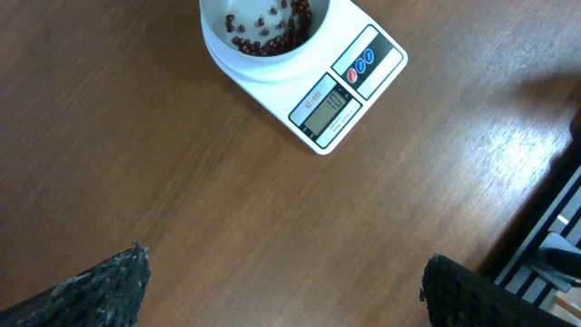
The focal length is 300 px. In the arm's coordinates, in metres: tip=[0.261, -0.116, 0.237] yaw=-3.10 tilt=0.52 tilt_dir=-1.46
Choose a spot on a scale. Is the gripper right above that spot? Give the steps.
Scale: pixel (318, 89)
Where the gripper would land: (297, 206)
Gap right in the image ≈ 0.021 m
Gap up in the image ≈ 0.131 m
Image right, in the arm's axes = (cos(yaw), sin(yaw)) = (cos(-3.10), sin(-3.10)) = (-0.999, -0.042)
Image up, in the arm's axes = (-sin(yaw), cos(yaw)) = (0.042, -0.999)
Move = gap right * image right + gap up * image up = 0.021 * (-0.999, -0.042) + 0.131 * (0.042, -0.999) = (-0.015, -0.132) m
Target = tip + move = (0.261, -0.116) + (-0.015, -0.132) = (0.246, -0.248) m
Distance to move = sqrt((-0.015)^2 + (-0.132)^2) = 0.133 m
Lined up (within 0.02 m)? 0.133 >= 0.02, so no
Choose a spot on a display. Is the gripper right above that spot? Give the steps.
Display: pixel (325, 113)
Where the gripper would land: (297, 206)
Gap right in the image ≈ 0.029 m
Gap up in the image ≈ 0.106 m
Image right, in the arm's axes = (cos(yaw), sin(yaw)) = (cos(-3.10), sin(-3.10)) = (-0.999, -0.042)
Image up, in the arm's axes = (-sin(yaw), cos(yaw)) = (0.042, -0.999)
Move = gap right * image right + gap up * image up = 0.029 * (-0.999, -0.042) + 0.106 * (0.042, -0.999) = (-0.025, -0.107) m
Target = tip + move = (0.261, -0.116) + (-0.025, -0.107) = (0.236, -0.223) m
Distance to move = sqrt((-0.025)^2 + (-0.107)^2) = 0.110 m
Lined up (within 0.02 m)? 0.110 >= 0.02, so no
